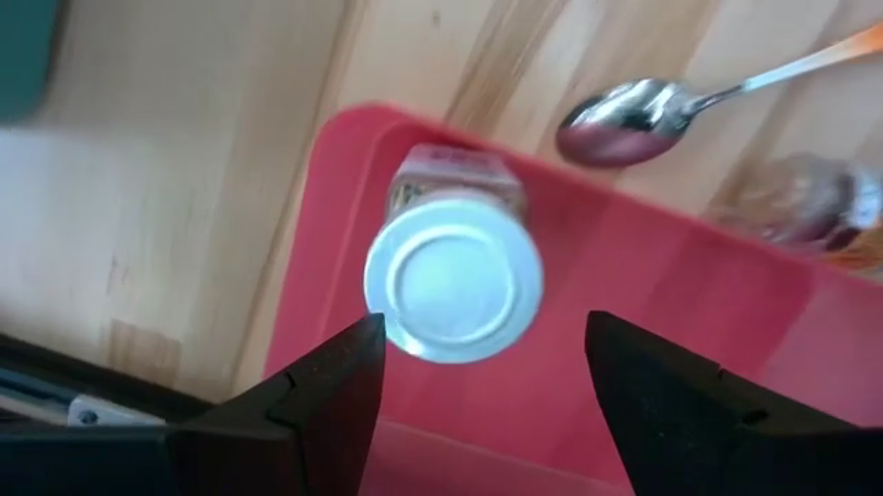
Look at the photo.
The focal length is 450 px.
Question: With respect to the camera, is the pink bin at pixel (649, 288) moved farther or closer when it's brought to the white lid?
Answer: closer

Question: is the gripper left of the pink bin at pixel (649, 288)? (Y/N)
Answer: Y.

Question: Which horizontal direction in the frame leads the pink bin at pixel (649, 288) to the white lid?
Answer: left

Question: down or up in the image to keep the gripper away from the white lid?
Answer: down

